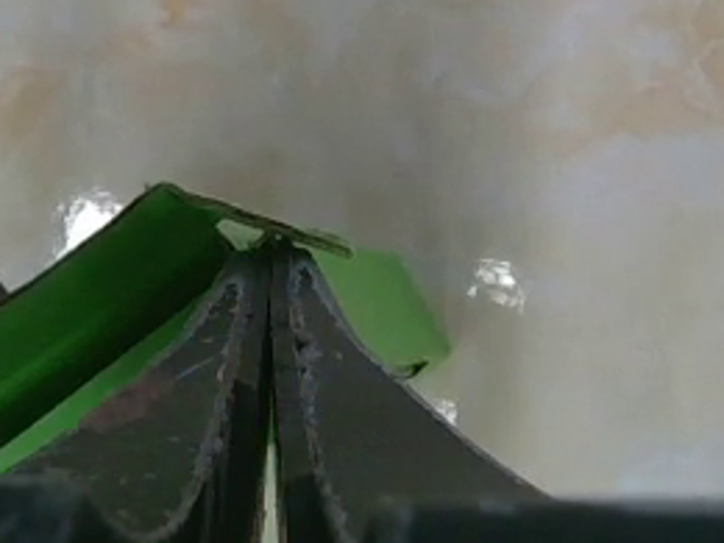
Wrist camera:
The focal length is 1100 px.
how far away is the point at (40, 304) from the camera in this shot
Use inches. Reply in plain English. The point at (40, 304) is at a depth of 5.9 in.
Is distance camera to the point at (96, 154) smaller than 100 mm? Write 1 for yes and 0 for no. 0
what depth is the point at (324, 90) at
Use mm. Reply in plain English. In this image, the depth of the point at (324, 90) is roughly 238 mm.
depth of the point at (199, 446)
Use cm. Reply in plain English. Relative to the camera, the point at (199, 446) sits at a depth of 8.4 cm.
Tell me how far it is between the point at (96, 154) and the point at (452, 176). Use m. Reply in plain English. From the point at (96, 154) to the point at (452, 176) it is 0.084 m.
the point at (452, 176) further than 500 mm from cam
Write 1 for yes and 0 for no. 0
